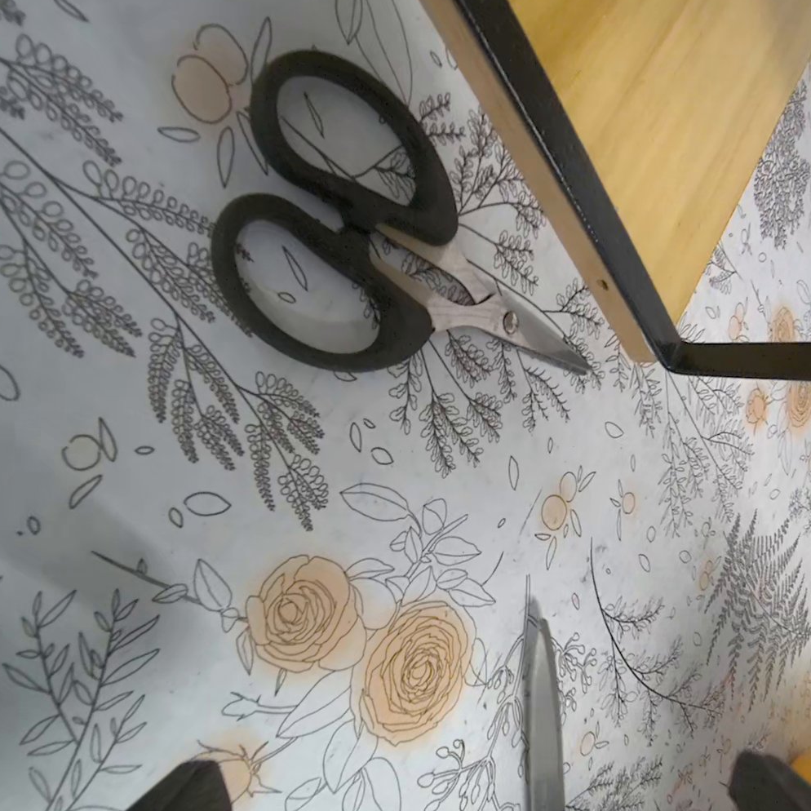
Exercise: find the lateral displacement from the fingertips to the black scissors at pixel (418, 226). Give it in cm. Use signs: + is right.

-1.2

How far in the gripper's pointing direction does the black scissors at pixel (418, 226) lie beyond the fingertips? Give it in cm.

7.9

